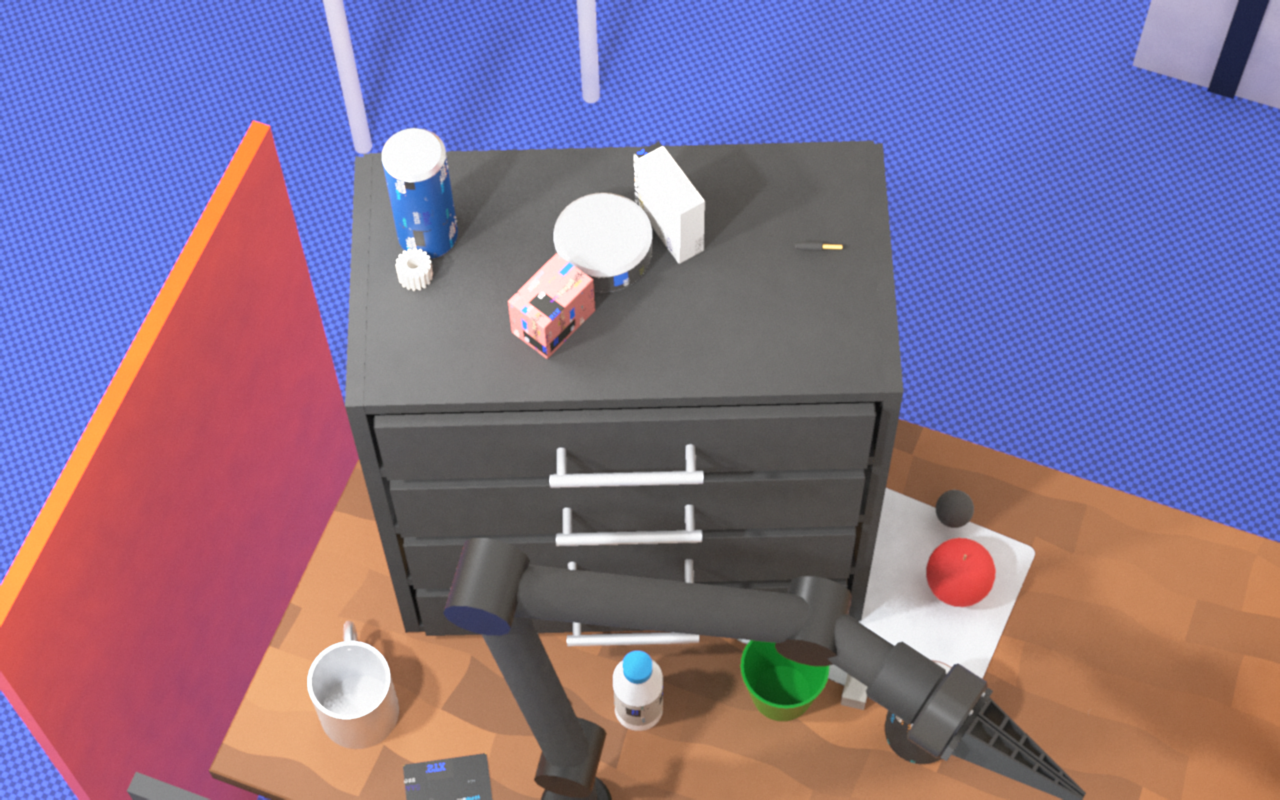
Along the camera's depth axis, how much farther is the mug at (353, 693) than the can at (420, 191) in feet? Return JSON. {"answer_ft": 1.5}
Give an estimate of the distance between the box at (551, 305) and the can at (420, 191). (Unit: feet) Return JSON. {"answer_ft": 0.5}
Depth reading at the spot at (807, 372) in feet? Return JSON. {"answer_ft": 6.7}
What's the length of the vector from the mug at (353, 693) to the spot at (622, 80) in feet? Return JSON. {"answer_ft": 5.6}
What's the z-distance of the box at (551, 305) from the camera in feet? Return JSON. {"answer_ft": 6.6}
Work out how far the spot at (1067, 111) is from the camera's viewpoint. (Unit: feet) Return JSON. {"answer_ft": 12.7}
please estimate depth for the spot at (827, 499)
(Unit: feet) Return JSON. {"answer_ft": 7.2}
